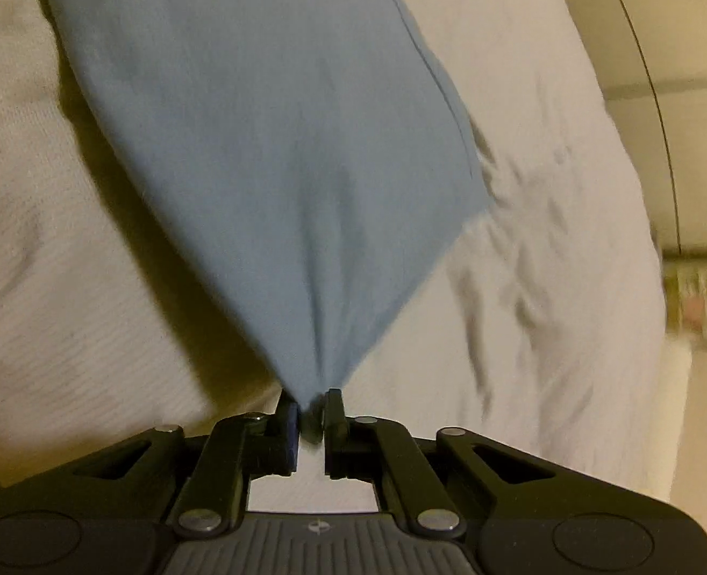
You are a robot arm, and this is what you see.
Am I right that the surface at (575, 272) is closer to the camera than the surface at (44, 356), or not? True or false?

false

For the log: distance between the surface at (577, 261) and the surface at (86, 368) (inches)?

approximately 15.3 in

When you look at this picture and think about how far things are from the camera, which would you say is nearer, the surface at (512, 243) or the surface at (577, 261)?

the surface at (512, 243)

the depth at the surface at (86, 368) (inches)?

approximately 3.8 in

Which one is more in the foreground, the surface at (460, 164) or the surface at (601, 508)?

the surface at (601, 508)

Tell me the distance between the surface at (575, 272) and the surface at (460, 164). (Unit: inches)

approximately 7.0 in

